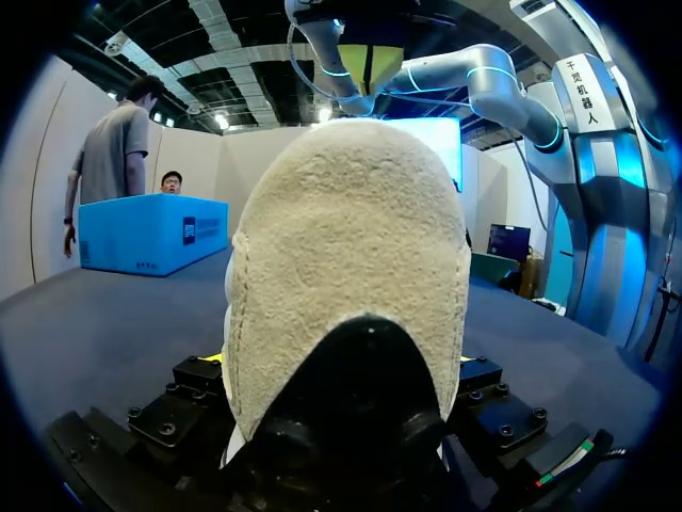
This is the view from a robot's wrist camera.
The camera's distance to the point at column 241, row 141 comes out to 2.19 metres.
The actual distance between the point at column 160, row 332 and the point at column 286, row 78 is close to 4.55 metres.
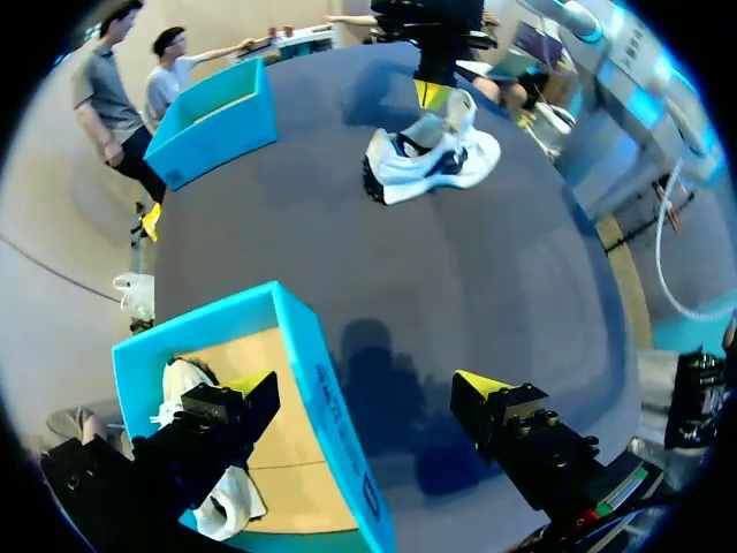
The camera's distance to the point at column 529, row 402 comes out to 0.06 metres.
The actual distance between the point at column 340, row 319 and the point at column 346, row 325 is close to 0.01 metres.
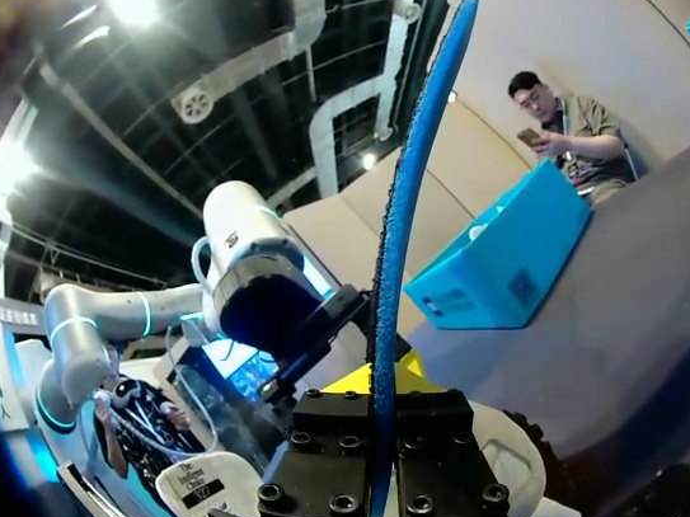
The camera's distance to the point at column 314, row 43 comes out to 3.17 metres.
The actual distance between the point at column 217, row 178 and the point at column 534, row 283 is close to 5.14 metres.
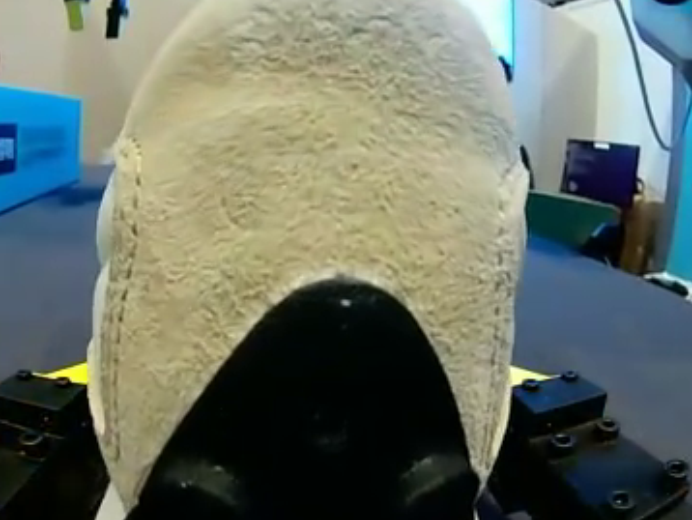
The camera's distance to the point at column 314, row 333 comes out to 0.05 metres.
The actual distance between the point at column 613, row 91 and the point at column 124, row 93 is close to 3.40 metres.
